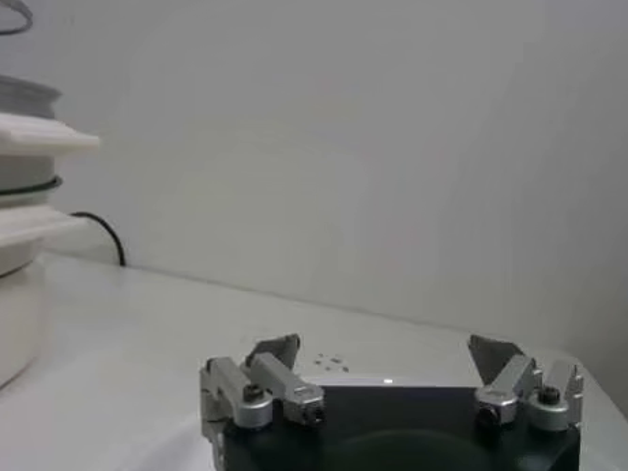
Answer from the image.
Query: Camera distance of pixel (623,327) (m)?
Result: Somewhere near 0.518 metres.
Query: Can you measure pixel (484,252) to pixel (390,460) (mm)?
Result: Close to 466 millimetres.
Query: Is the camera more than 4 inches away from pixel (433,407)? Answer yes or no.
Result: Yes.
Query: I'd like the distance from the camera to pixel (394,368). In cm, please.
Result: Maybe 44.8 centimetres.
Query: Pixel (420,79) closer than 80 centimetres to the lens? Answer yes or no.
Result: Yes.
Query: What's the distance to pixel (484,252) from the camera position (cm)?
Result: About 54.6 centimetres.
